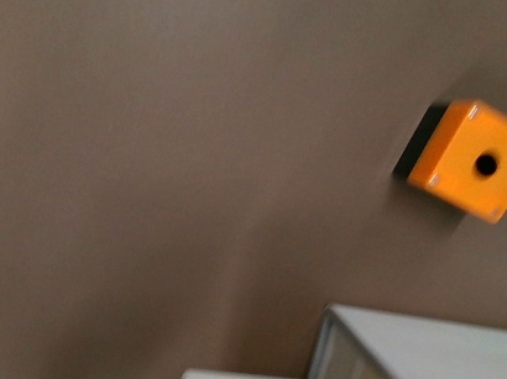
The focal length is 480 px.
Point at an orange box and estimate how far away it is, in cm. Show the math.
Pixel: (471, 156)
Edges: (445, 200), (497, 110)
Span in pixels = √((497 − 445)² + (200 − 110)²) = 104 px
Physical span ≈ 7.8 cm
Depth = focal length × physical span / span in pixels = 480 × 7.8 / 104 = 36.0 cm
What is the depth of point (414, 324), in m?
0.465
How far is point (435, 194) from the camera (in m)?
0.450
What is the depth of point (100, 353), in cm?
46.7
